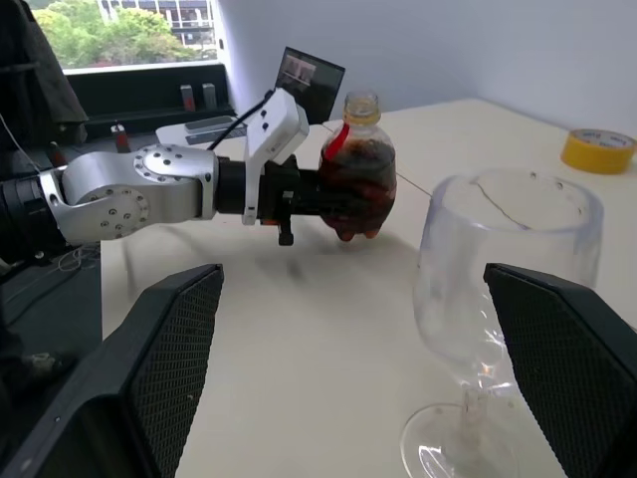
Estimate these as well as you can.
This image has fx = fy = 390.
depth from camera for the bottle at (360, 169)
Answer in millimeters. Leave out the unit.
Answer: 348
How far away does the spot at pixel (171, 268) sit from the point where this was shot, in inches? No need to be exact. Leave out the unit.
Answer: 15
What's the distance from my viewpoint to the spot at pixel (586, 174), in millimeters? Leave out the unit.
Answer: 567
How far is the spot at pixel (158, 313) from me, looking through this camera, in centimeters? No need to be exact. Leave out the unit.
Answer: 7
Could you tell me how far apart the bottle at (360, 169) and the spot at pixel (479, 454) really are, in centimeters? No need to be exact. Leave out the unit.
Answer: 23
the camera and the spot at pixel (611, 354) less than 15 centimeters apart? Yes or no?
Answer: yes
